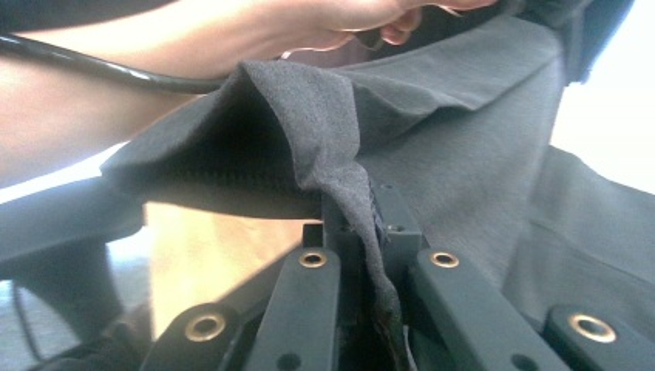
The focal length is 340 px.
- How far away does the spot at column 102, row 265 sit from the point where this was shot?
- Roughly 337 millimeters from the viewpoint.
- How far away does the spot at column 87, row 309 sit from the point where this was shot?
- Roughly 341 millimeters from the viewpoint.
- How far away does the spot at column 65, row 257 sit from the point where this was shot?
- Roughly 320 millimeters from the viewpoint.
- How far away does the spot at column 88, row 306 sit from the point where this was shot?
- Roughly 341 millimeters from the viewpoint.
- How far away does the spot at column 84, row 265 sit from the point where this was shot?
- Roughly 329 millimeters from the viewpoint.
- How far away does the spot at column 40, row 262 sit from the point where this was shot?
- Roughly 312 millimeters from the viewpoint.
